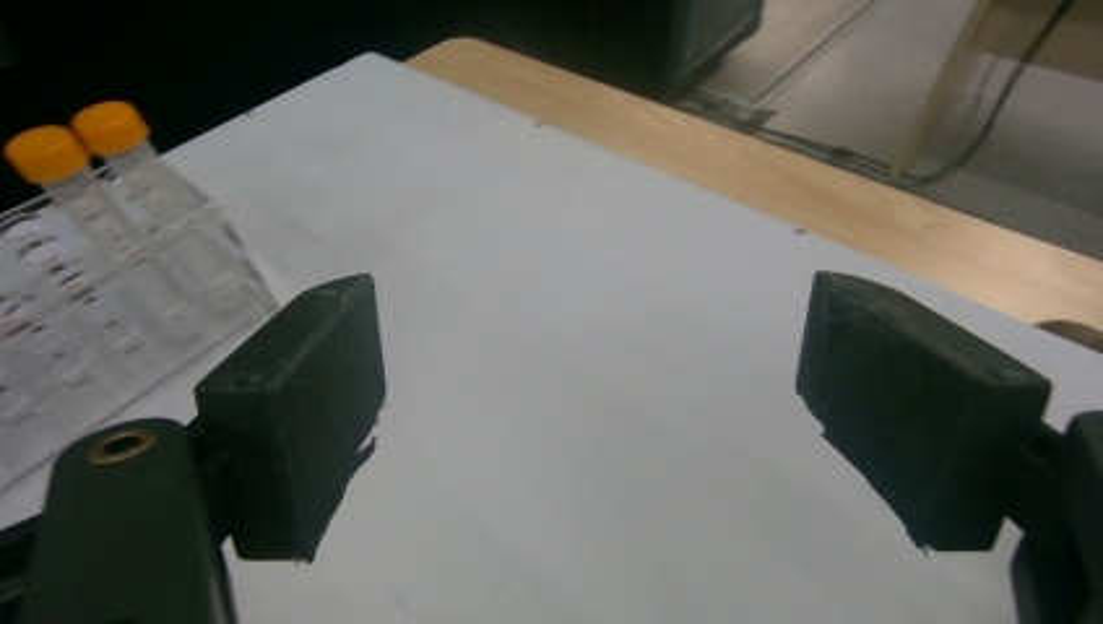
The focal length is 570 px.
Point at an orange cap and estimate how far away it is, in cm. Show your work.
Position in the image: (107, 123)
Opposite edges: (95, 105), (126, 150)
Size in pixels = √((126 - 95)² + (150 - 105)²) = 55 px
Physical size ≈ 2.1 cm
Depth = focal length · physical size / size in pixels = 570 · 2.1 / 55 = 21.8 cm
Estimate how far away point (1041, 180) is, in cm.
140.8
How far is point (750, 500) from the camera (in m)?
0.23
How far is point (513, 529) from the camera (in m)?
0.23
